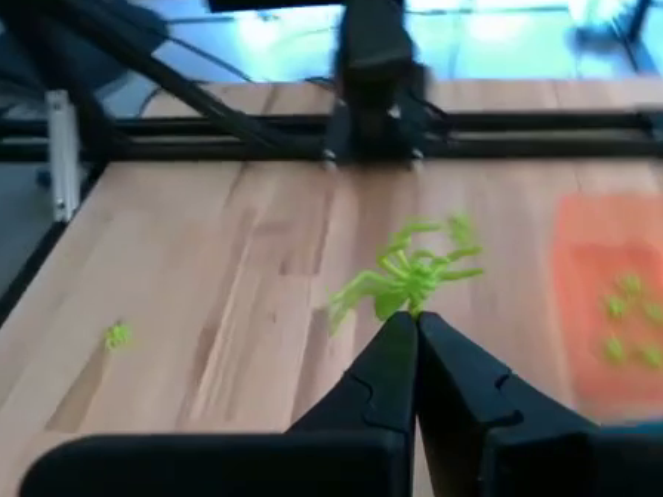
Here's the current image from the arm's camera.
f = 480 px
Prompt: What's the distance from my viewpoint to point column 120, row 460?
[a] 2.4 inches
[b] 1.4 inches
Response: b

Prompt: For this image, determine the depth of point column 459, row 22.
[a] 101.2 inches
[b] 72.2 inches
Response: a

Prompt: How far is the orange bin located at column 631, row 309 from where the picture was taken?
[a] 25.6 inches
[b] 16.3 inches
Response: b

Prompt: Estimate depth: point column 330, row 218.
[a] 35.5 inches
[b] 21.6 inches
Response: b

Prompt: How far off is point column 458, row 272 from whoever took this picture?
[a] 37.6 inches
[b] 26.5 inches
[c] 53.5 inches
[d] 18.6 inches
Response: d

